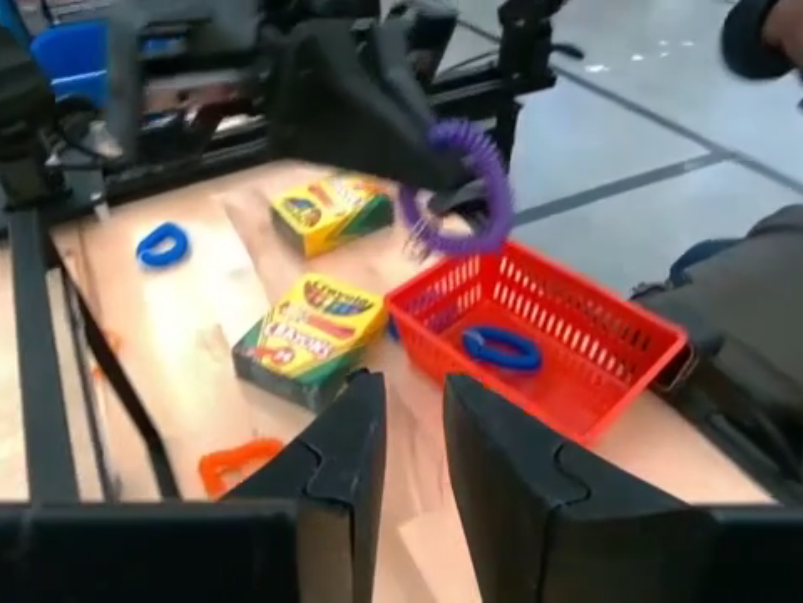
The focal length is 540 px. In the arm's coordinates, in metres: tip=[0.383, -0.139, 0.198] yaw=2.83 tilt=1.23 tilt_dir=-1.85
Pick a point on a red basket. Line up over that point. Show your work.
Red basket: at (606, 344)
Where the gripper would land: below the image
Offset right in the image ≈ 0.130 m
Offset up in the image ≈ 0.190 m
Image right, in the arm's axes = (cos(yaw), sin(yaw)) = (cos(2.83), sin(2.83)) = (-0.952, 0.307)
Image up, in the arm's axes = (-sin(yaw), cos(yaw)) = (-0.307, -0.952)
Move = offset right * image right + offset up * image up = 0.130 * (-0.952, 0.307) + 0.190 * (-0.307, -0.952) = (-0.182, -0.141) m
Target = tip + move = (0.383, -0.139) + (-0.182, -0.141) = (0.201, -0.280) m
Distance to move = sqrt((-0.182)^2 + (-0.141)^2) = 0.230 m
Lined up already (within 0.02 m)? 0.230 >= 0.02, so no
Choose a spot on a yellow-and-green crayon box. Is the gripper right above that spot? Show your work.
Yellow-and-green crayon box: at (335, 210)
Where the gripper would land: below the image
Offset right in the image ≈ -0.056 m
Offset up in the image ≈ 0.359 m
Image right, in the arm's axes = (cos(yaw), sin(yaw)) = (cos(2.83), sin(2.83)) = (-0.952, 0.307)
Image up, in the arm's axes = (-sin(yaw), cos(yaw)) = (-0.307, -0.952)
Move = offset right * image right + offset up * image up = -0.056 * (-0.952, 0.307) + 0.359 * (-0.307, -0.952) = (-0.057, -0.359) m
Target = tip + move = (0.383, -0.139) + (-0.057, -0.359) = (0.326, -0.498) m
Distance to move = sqrt((-0.057)^2 + (-0.359)^2) = 0.363 m
Lined up (within 0.02 m)? 0.363 >= 0.02, so no
